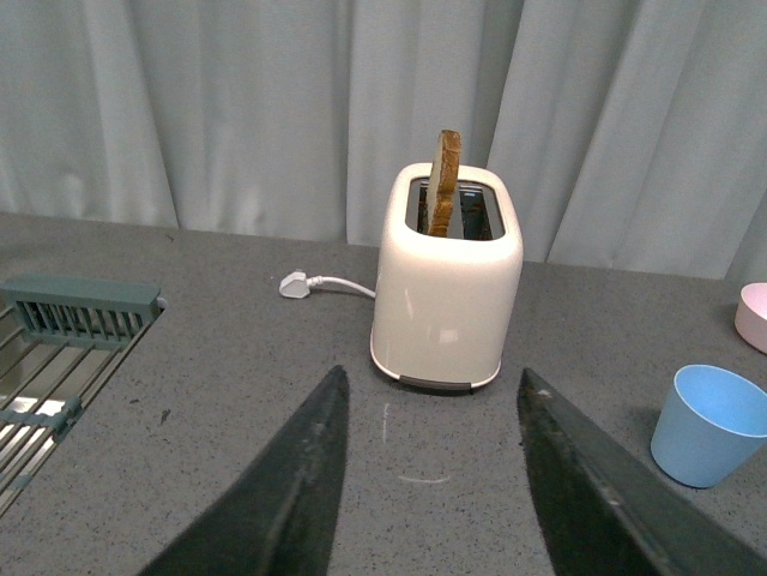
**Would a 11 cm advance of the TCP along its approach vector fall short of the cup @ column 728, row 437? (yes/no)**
Yes

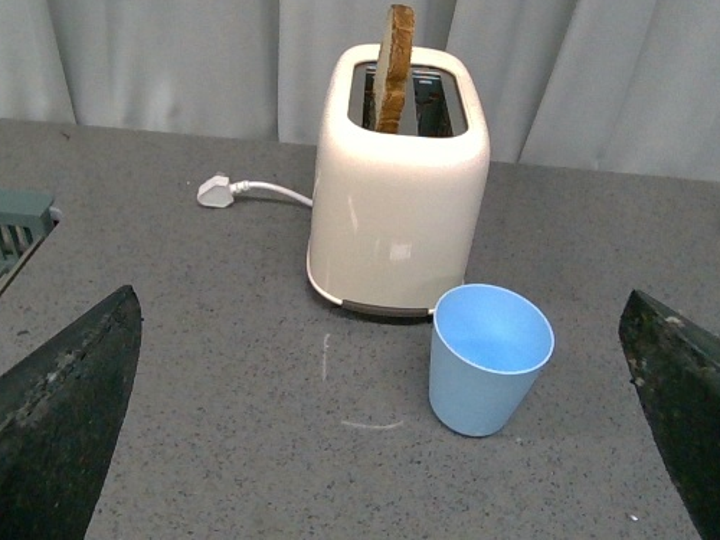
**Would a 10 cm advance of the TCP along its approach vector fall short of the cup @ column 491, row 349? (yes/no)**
Yes

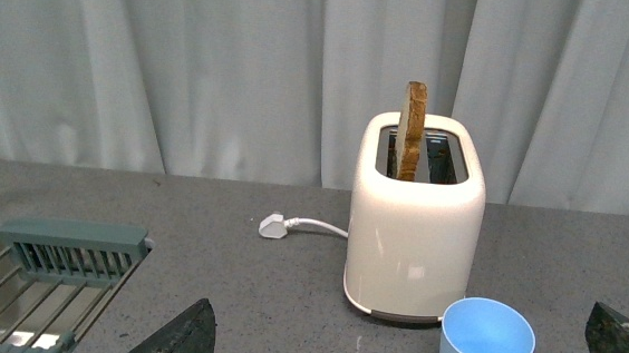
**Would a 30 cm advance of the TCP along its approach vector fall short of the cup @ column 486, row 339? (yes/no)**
No

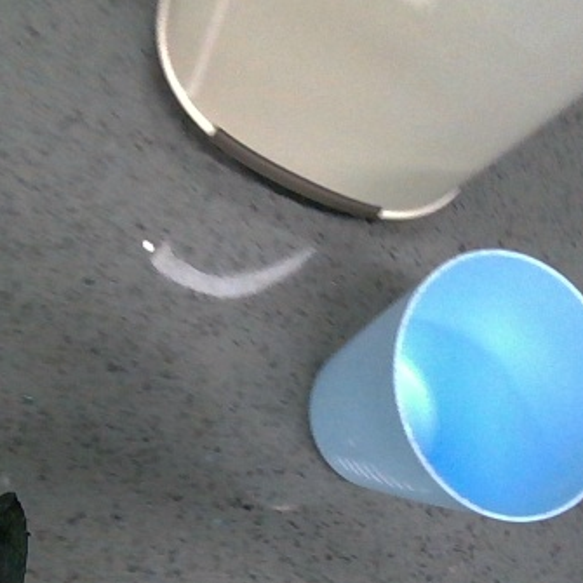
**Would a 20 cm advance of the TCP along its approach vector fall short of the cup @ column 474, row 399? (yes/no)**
No

